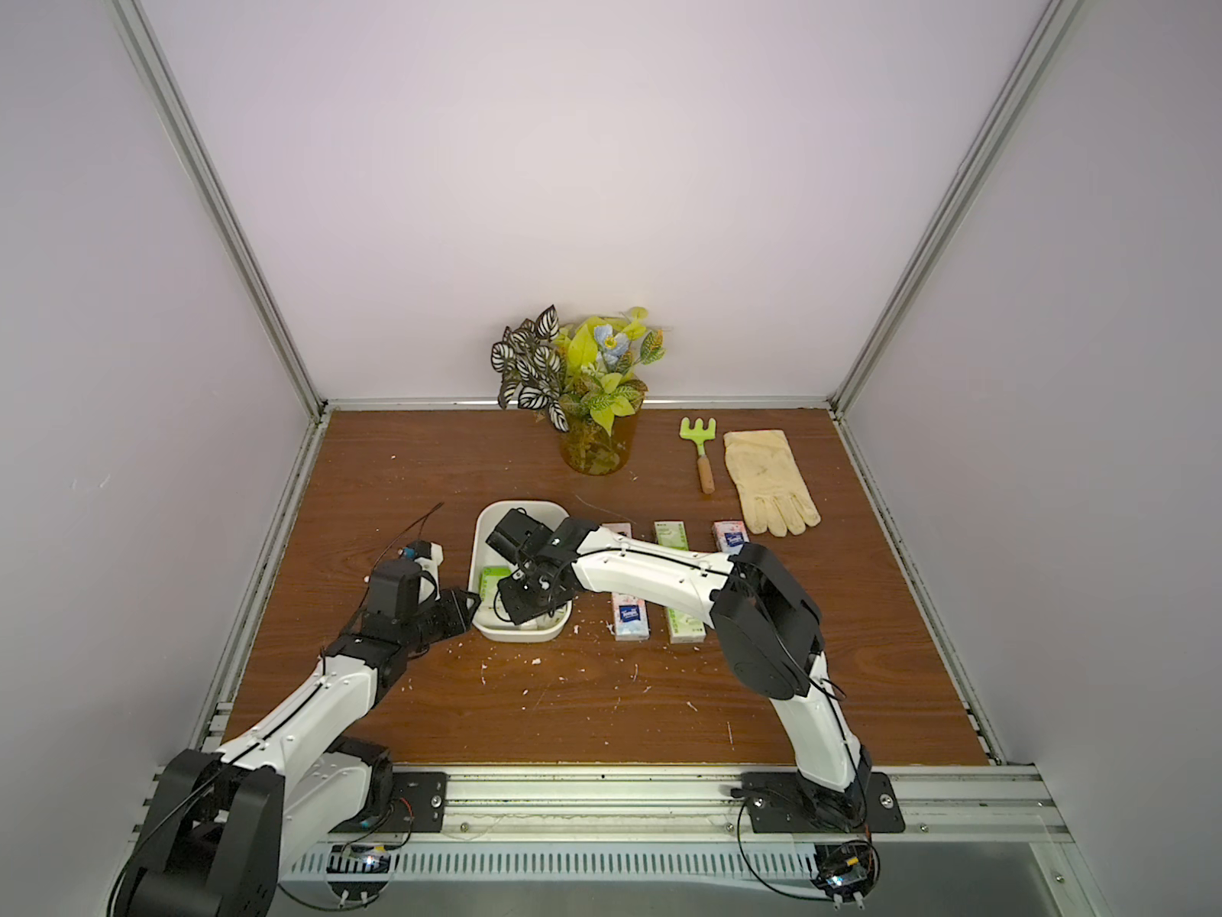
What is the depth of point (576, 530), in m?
0.676
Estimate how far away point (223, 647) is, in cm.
94.9
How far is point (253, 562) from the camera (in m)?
1.049
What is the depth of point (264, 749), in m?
0.465
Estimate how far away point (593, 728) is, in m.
0.814
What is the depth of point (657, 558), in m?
0.583
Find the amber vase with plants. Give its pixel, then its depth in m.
(585, 371), 0.983 m
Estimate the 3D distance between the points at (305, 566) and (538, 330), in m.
0.593
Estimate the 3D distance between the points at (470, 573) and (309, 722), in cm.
40.6
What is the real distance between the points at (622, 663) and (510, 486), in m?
0.402
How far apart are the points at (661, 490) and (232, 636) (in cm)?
82.2
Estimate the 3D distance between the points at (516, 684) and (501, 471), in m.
0.423
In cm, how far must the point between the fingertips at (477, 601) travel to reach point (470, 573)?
4.7
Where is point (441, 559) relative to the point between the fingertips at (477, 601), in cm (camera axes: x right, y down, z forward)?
-4.9, -7.6, -4.6
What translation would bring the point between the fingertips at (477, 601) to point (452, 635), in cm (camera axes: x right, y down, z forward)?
-2.3, 2.1, -9.9
